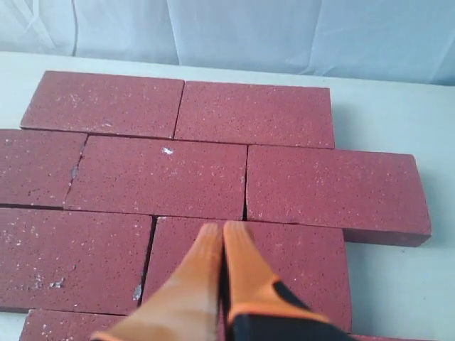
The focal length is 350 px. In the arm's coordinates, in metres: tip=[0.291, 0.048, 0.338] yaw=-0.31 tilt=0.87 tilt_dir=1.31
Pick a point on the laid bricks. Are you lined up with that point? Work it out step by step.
Laid bricks: at (160, 178)
Spot straight below the gripper: (235, 320)
Error right in the image: about -0.104 m
Error up in the image: about 0.179 m
Image right, in the arm's axes = (cos(yaw), sin(yaw)) = (cos(-0.31), sin(-0.31)) = (0.952, -0.305)
Image up, in the arm's axes = (-sin(yaw), cos(yaw)) = (0.305, 0.952)
Move = error right * image right + error up * image up = -0.104 * (0.952, -0.305) + 0.179 * (0.305, 0.952) = (-0.044, 0.202) m
New position = tip + move = (0.291, 0.048) + (-0.044, 0.202) = (0.247, 0.250) m
Distance to move = sqrt((-0.044)^2 + 0.202^2) = 0.207 m
Lined up (within 0.02 m)? 0.207 >= 0.02, so no
